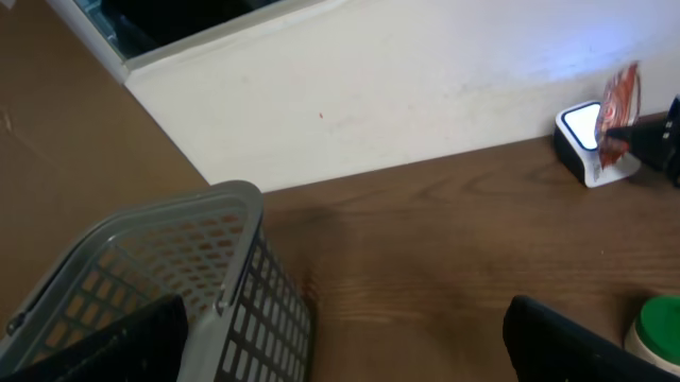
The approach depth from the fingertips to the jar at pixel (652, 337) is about one hundred sixty-eight millimetres.
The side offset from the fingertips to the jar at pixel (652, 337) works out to three hundred four millimetres right.
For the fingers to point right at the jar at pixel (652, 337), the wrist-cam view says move down.
